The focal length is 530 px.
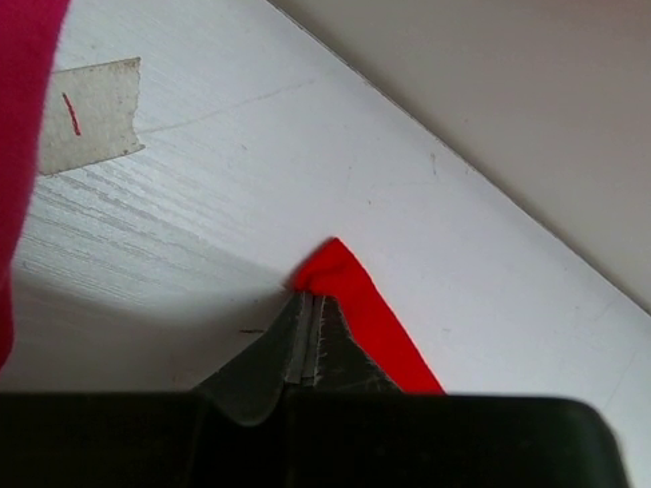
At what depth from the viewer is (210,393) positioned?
0.260ft

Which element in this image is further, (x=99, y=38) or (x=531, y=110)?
(x=531, y=110)

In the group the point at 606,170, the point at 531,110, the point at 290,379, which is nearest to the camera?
the point at 290,379

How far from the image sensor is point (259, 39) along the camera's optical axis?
139mm

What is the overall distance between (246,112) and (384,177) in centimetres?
5.1

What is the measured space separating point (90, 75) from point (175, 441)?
10.4 cm

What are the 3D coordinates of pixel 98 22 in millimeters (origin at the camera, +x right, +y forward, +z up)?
(-50, 116, 49)

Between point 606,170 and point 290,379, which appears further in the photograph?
point 606,170

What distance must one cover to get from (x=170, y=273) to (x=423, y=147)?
0.308 feet

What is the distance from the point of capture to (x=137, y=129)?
123mm

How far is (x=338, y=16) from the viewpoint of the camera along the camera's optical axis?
0.489 ft

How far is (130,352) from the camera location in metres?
0.13

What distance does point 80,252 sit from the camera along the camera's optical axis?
0.12m

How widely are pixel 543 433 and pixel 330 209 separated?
0.420 ft

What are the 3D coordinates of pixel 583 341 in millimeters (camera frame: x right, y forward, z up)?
(126, 252, -48)

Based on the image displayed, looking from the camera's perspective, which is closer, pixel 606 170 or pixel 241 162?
pixel 241 162

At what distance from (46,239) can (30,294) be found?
1.2 centimetres

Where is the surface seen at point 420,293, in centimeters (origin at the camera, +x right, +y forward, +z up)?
(3.3, 18.3, -1.7)

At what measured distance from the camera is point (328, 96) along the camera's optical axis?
0.15 meters

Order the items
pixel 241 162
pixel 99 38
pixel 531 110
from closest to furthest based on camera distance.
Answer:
pixel 99 38
pixel 241 162
pixel 531 110

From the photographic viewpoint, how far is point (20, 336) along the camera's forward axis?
0.11 meters

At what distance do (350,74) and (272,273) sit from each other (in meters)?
0.06

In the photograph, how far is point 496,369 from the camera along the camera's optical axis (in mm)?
213
